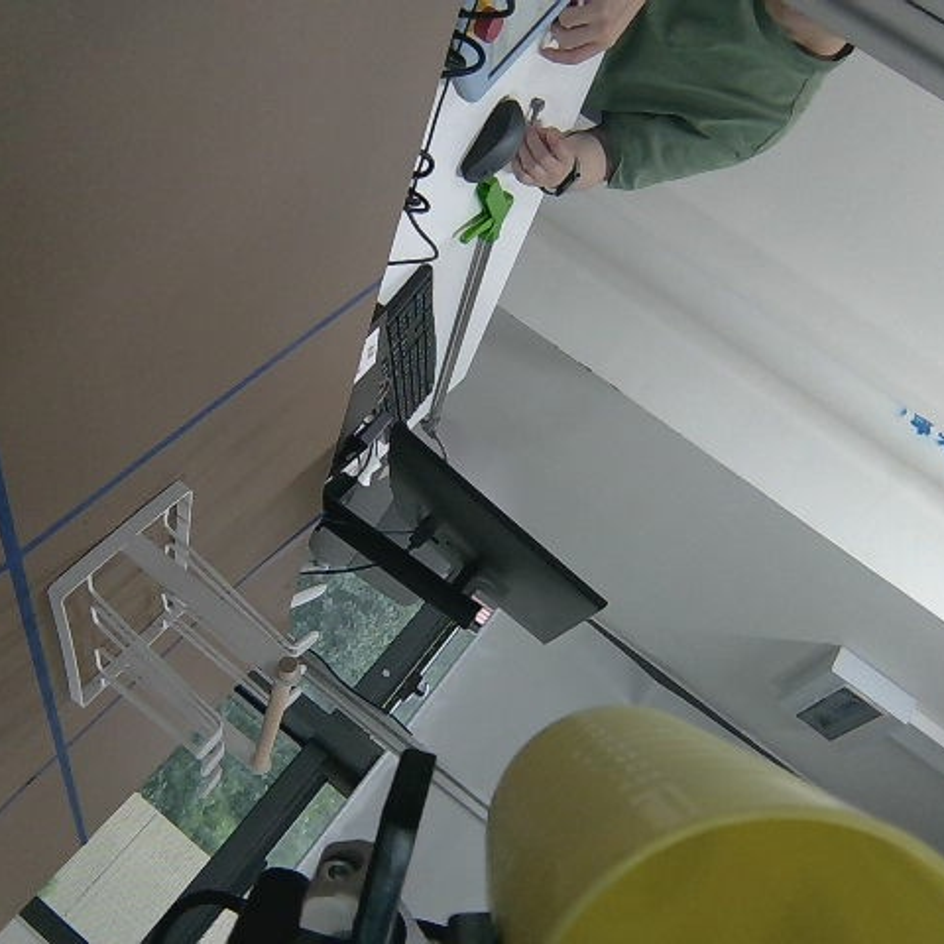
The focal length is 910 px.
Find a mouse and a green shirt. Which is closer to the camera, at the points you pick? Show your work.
Mouse: pixel (498, 142), depth ≈ 108.5 cm
Green shirt: pixel (703, 83), depth ≈ 136.5 cm
Depths: 108.5 < 136.5
Closer: mouse
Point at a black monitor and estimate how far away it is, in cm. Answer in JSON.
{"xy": [502, 569], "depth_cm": 117.7}
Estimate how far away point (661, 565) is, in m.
2.723
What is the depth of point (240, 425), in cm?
76.0
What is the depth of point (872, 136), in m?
2.320
